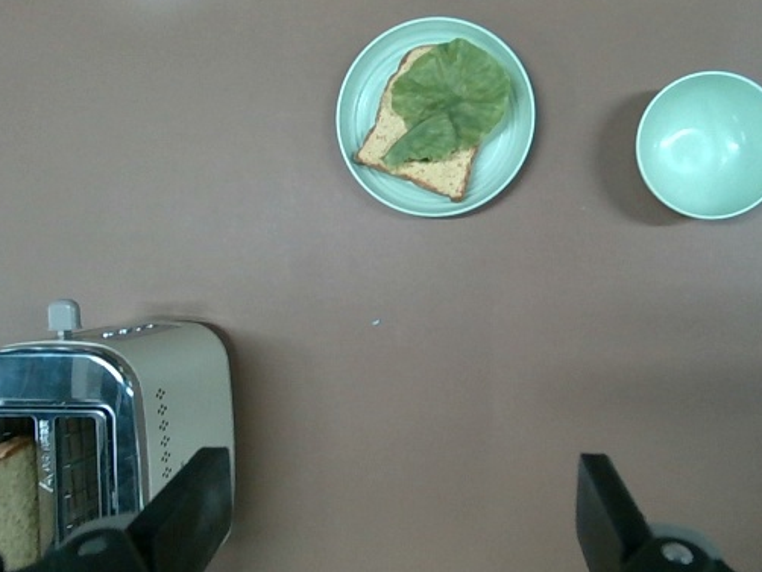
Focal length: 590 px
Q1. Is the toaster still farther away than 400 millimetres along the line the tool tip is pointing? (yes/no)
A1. No

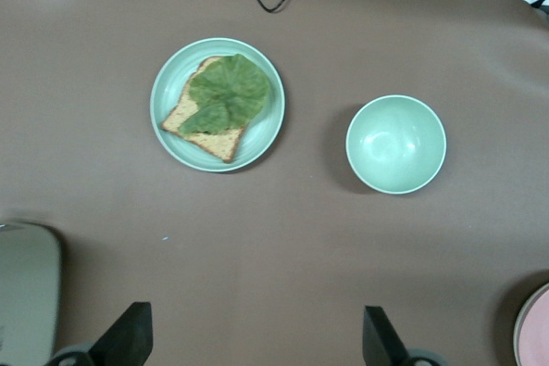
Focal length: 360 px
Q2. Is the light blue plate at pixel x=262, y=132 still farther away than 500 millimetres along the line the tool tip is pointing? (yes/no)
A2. No

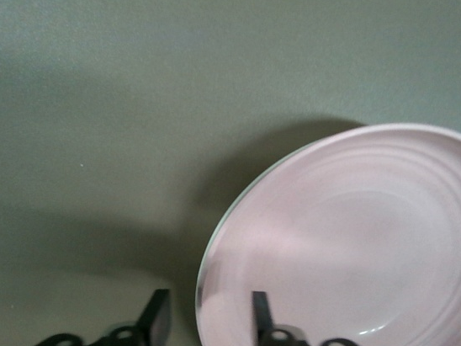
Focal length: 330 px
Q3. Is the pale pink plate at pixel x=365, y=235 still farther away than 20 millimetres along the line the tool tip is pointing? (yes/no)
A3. Yes

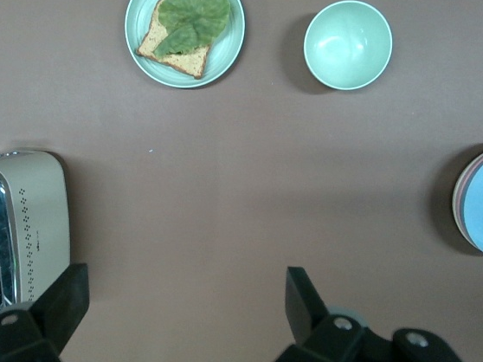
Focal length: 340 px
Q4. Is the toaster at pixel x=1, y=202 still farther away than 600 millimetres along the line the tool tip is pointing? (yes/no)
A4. No

